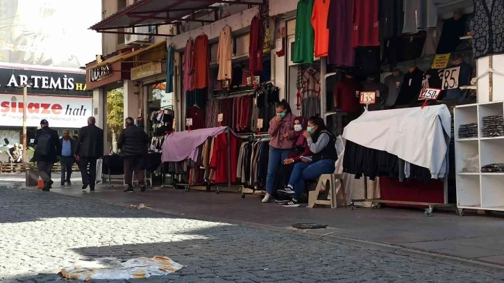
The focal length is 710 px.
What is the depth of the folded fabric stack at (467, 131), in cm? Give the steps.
Endpoints: (458, 130), (477, 130)
Actual size ≈ 29.6 cm
Size in the image = 477 - 458 = 19 px
Distance from the camera = focal length · actual size / size in the image = 710 · 29.6 / 19 = 1106.1 cm
